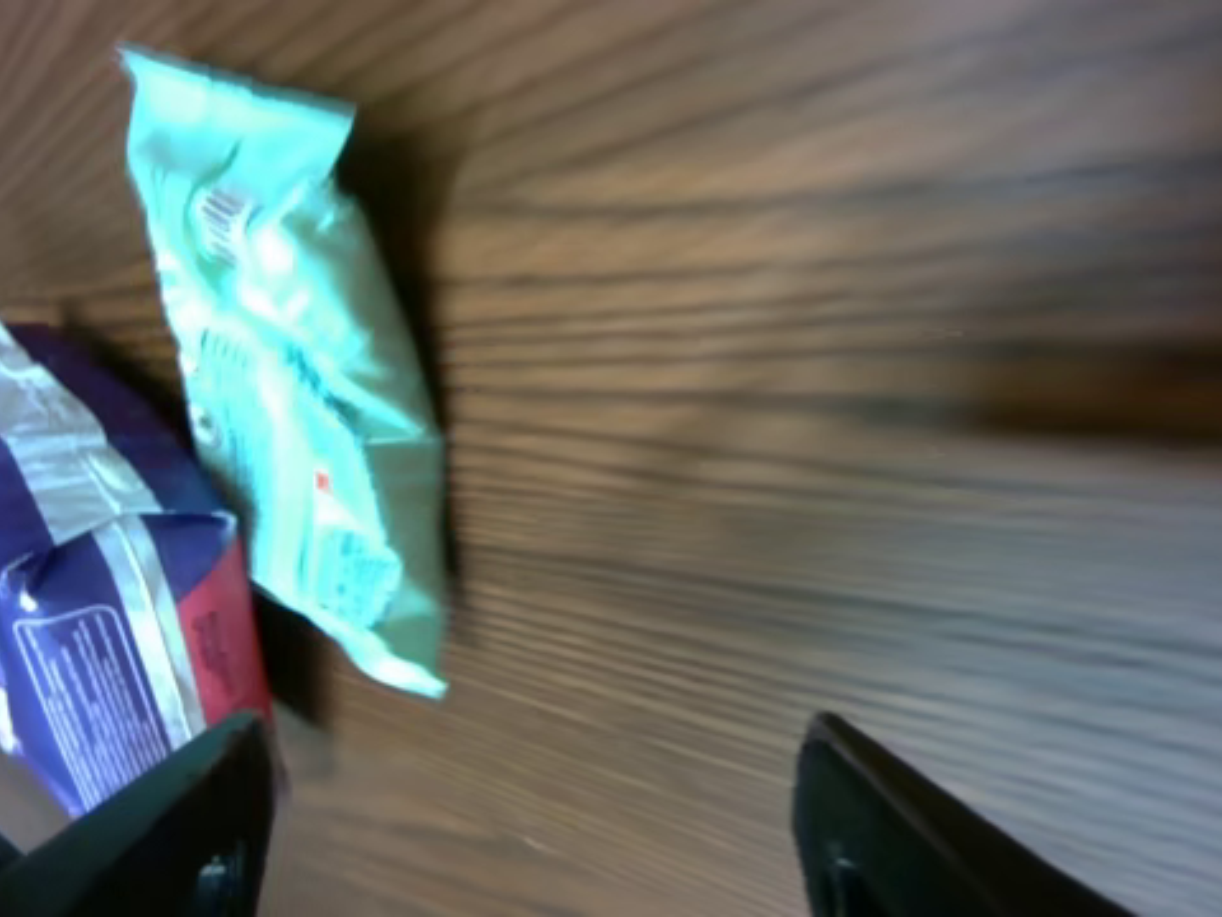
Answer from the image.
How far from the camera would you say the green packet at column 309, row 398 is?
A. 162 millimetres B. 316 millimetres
A.
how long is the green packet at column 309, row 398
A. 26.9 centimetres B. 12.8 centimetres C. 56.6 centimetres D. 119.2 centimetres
B.
